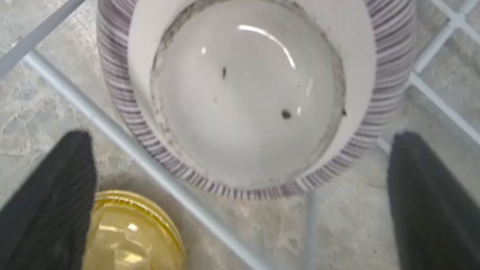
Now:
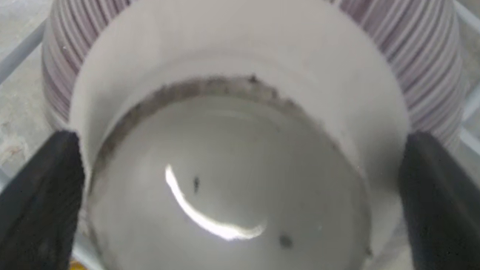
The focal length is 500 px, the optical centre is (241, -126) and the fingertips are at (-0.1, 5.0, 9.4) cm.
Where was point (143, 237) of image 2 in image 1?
[187, 106]
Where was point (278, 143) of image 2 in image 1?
[277, 33]
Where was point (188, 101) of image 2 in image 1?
[226, 2]
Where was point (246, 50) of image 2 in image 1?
out of view
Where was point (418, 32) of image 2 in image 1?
out of view
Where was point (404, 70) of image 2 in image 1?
[371, 2]
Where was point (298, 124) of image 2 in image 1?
[300, 19]
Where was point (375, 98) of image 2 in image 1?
[351, 17]
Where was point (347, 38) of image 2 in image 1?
out of view
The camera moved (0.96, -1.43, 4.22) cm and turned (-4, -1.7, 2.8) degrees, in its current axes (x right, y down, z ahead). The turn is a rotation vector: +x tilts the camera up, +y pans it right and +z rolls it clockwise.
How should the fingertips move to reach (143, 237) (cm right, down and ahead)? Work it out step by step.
In image 1: (187, 106)
Lens distortion: small
Without the rotation = (187, 106) rotated by (4, 1.7, -2.8) degrees = (214, 66)
Shift in y = 66 - 237 = -171 px
Pixels from centre = 66 - (-126) = 192 px
Depth = (focal length · move down - pixels from centre · move ahead) / shift = (500 · (-1.43) - 192 · 4.22) / (-171) = (-715 - 810.24) / (-171) = -1525.24 / (-171) = 8.9 cm
Right of the camera ≈ -1.7 cm
Down from the camera ≈ 6.0 cm
From the fingertips = (right, down, depth) - fingertips = (-1.7, 6.0, 8.9) - (-0.1, 5.0, 9.4) = (-1.6, 1.0, -0.5) cm
Between the fingers? yes
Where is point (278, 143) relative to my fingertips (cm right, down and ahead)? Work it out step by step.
In image 1: (277, 33)
Lens distortion: small
Without the rotation = (277, 33) rotated by (4, 1.7, -2.8) degrees = (298, -7)
Shift in y = -7 - 143 = -150 px
Pixels from centre = -7 - (-126) = 119 px
Depth = (focal length · move down - pixels from centre · move ahead) / shift = (500 · (-1.43) - 119 · 4.22) / (-150) = (-715 - 502.18) / (-150) = -1217.18 / (-150) = 8.1 cm
Right of the camera ≈ 0.6 cm
Down from the camera ≈ 4.1 cm
From the fingertips = (right, down, depth) - fingertips = (0.6, 4.1, 8.1) - (-0.1, 5.0, 9.4) = (0.7, -0.9, -1.3) cm
Between the fingers? maybe
